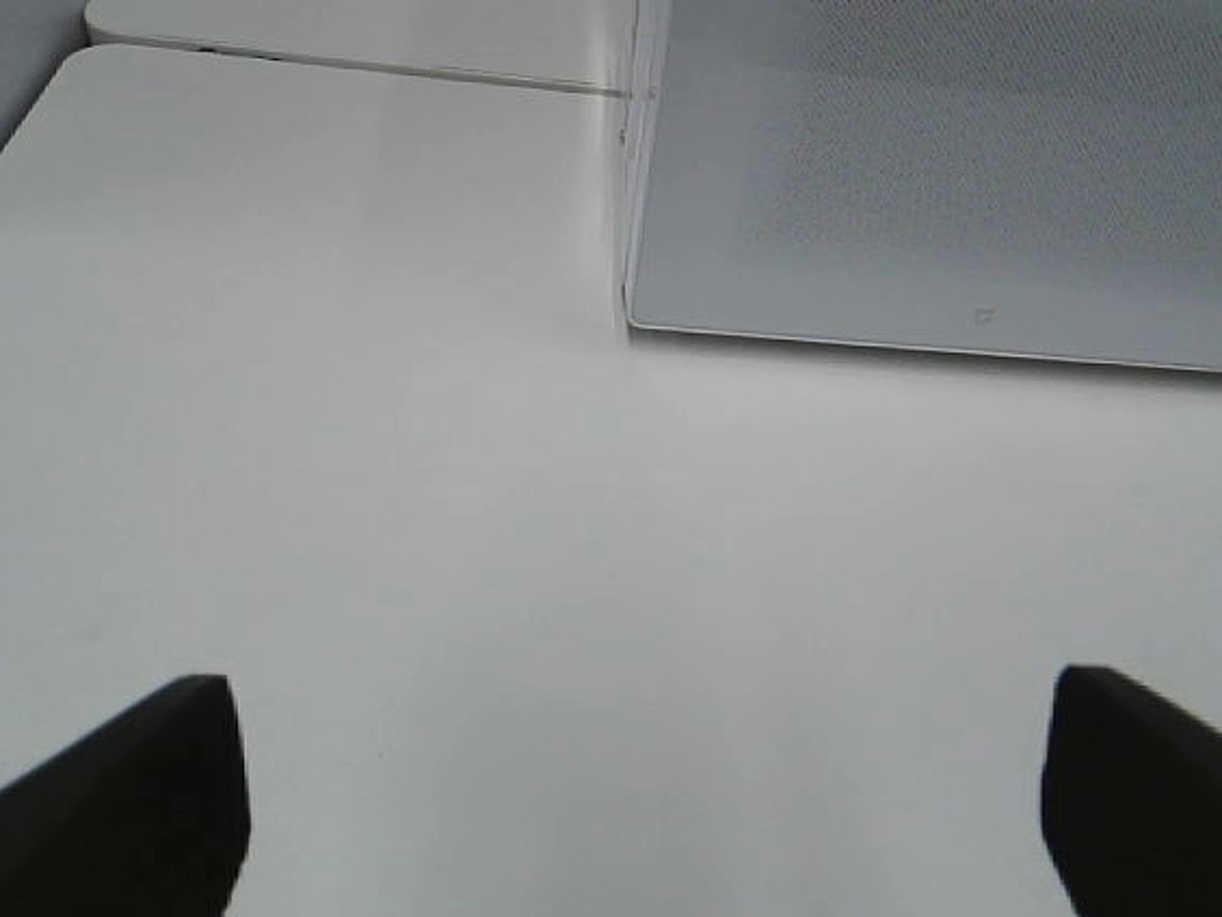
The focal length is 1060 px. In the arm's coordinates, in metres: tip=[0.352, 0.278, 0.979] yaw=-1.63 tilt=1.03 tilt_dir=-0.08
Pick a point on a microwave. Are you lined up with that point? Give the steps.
Microwave: at (980, 174)
Where the gripper would land if lowered vertically: below the picture
Gap right in the picture ≈ 0.150 m
Gap up in the picture ≈ 0.332 m
Picture right, in the arm's axes = (cos(yaw), sin(yaw)) = (cos(-1.63), sin(-1.63)) = (-0.059, -0.998)
Picture up, in the arm's axes = (-sin(yaw), cos(yaw)) = (0.998, -0.059)
Move = gap right · picture right + gap up · picture up = 0.150 · (-0.059, -0.998) + 0.332 · (0.998, -0.059) = (0.322, -0.169) m
Goal = tip + move = (0.352, 0.278) + (0.322, -0.169) = (0.674, 0.109) m
Length of the move = √(0.322² + (-0.169)²) = 0.364 m
Lined up (within 0.02 m)? 0.364 ≥ 0.02, so no
